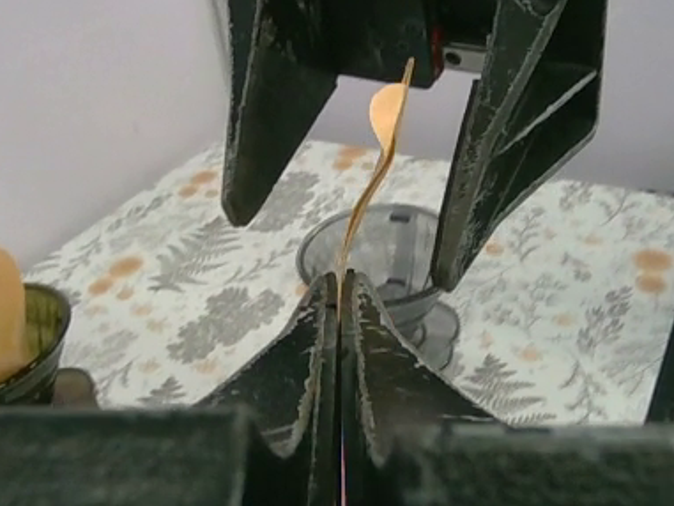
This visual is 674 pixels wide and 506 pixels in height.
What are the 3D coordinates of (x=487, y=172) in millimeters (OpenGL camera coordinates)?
(40, 22, -183)

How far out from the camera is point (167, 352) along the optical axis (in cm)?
70.4

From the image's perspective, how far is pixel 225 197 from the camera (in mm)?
212

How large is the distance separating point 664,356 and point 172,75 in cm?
75.9

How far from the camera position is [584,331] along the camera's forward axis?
0.65 metres

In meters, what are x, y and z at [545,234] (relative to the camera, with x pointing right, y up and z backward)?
(0.236, 0.021, -0.781)

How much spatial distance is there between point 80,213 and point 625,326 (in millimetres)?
684

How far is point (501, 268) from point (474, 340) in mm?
116

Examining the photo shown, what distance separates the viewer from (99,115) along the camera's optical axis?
923 millimetres

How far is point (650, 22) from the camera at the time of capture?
0.77 m

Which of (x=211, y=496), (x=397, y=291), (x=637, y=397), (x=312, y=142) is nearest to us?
(x=211, y=496)

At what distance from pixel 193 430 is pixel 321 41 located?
0.22m

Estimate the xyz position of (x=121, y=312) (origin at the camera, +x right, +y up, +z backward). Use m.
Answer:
(-0.236, -0.064, -0.770)

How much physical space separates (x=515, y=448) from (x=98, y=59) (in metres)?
0.96

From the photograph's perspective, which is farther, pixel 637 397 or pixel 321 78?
pixel 637 397

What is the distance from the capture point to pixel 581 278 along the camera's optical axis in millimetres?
711

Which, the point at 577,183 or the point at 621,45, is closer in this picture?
the point at 621,45

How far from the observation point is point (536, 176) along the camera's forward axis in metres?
0.21

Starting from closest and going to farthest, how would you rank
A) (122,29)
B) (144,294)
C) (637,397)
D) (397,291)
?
(397,291) → (637,397) → (144,294) → (122,29)

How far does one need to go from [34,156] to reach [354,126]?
0.46 m

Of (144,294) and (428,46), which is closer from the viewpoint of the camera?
(428,46)

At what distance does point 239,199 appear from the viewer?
0.709ft

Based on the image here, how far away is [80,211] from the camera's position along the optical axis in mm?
927
